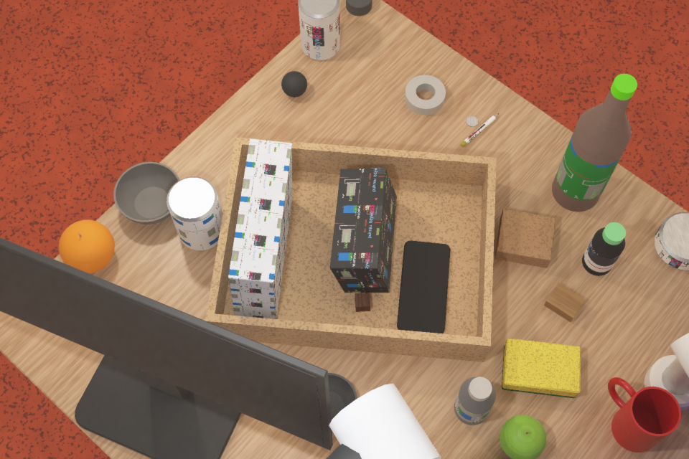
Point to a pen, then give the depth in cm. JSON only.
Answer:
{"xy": [479, 130], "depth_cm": 155.5}

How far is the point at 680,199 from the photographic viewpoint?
2.253 meters

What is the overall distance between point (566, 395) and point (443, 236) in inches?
11.85

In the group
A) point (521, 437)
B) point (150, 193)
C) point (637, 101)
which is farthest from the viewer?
point (637, 101)

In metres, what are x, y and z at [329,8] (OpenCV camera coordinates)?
(-0.024, -0.349, 1.518)

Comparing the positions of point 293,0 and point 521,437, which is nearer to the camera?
point 521,437

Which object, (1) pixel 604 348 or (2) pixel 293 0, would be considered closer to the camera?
(1) pixel 604 348

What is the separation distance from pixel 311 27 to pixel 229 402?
2.120 feet

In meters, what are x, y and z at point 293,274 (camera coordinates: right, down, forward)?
(-0.078, 0.068, 1.455)

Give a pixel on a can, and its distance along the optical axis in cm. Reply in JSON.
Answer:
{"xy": [319, 28], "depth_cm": 153.8}

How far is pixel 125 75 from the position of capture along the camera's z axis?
2.406m

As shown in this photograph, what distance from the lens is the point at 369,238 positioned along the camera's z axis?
1367 mm

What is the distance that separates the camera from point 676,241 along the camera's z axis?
144.0 centimetres

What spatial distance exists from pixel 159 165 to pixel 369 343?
0.435m

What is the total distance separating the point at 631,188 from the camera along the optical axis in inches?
59.76

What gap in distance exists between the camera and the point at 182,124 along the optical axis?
7.693ft

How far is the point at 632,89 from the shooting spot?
1.240 m

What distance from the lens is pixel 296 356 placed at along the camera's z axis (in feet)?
4.602

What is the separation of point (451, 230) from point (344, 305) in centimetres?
20.6
